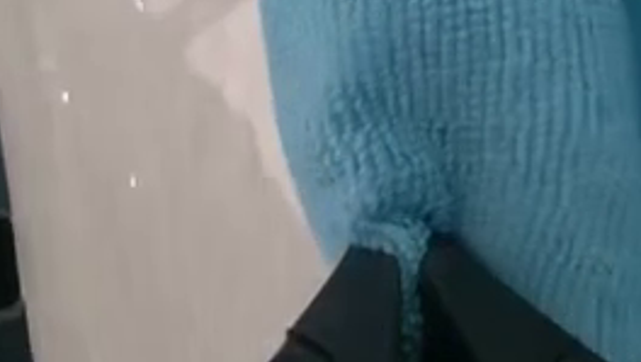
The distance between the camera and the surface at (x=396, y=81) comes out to 107 millimeters.
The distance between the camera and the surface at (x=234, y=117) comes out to 212 millimeters.
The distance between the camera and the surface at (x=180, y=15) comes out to 229 millimeters.
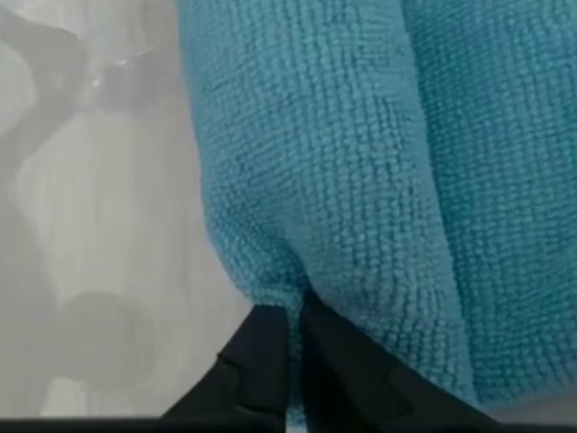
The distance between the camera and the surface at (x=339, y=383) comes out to 71 millimeters.
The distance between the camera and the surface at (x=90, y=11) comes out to 182 millimeters.
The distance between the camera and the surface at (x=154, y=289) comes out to 148 millimeters.
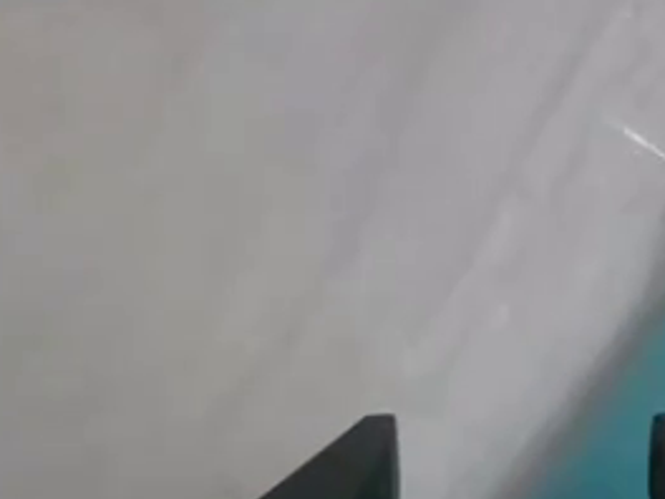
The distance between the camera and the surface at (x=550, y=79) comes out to 198 millimeters.
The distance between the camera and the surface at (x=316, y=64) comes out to 191 millimeters.
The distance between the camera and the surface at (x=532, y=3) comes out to 206 millimeters.
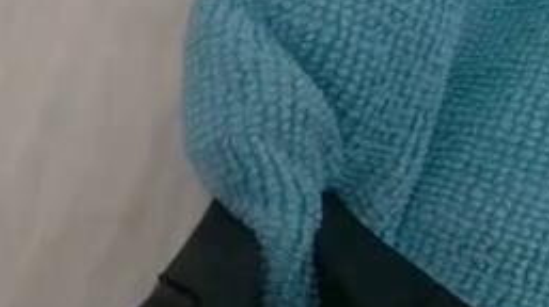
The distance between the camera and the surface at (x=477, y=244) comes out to 115 millimeters.
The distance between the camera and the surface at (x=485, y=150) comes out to 117 millimeters.
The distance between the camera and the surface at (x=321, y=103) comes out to 102 millimeters.
